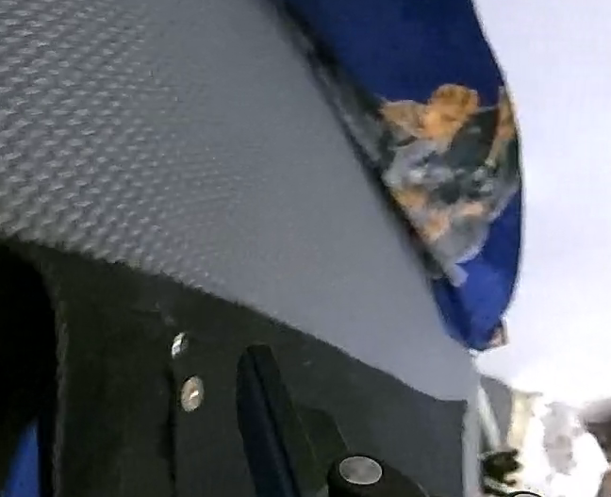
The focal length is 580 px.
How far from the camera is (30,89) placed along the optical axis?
0.130 meters

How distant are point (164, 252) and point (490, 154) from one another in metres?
0.351

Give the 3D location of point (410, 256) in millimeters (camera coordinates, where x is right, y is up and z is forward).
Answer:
(98, -9, 535)

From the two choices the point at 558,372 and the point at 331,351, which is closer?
the point at 331,351

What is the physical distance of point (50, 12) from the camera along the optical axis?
0.141m

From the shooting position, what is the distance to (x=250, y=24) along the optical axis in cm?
27.6

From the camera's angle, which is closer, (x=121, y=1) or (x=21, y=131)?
(x=21, y=131)

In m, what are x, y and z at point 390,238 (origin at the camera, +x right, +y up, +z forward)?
(0.070, 0.008, 0.470)

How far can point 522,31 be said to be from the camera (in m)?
0.451

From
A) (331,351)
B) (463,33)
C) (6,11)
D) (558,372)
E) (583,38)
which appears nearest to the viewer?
(6,11)

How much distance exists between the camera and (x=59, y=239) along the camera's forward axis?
0.134 metres

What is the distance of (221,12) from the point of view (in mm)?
246

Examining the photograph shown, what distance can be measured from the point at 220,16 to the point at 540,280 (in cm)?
73.6

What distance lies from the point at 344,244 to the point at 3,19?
0.255 metres

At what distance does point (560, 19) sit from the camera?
441 millimetres

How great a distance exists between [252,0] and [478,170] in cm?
25.5

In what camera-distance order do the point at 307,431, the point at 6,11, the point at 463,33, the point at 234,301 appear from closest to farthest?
the point at 307,431 → the point at 6,11 → the point at 234,301 → the point at 463,33

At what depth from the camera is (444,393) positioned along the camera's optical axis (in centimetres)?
63.4

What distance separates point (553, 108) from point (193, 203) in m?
0.459

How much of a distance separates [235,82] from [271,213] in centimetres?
6.0

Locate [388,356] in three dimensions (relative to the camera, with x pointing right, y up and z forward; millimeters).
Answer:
(62, -77, 415)

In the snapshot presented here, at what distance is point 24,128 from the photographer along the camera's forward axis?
0.415 feet

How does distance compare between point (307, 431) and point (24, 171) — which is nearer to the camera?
point (307, 431)
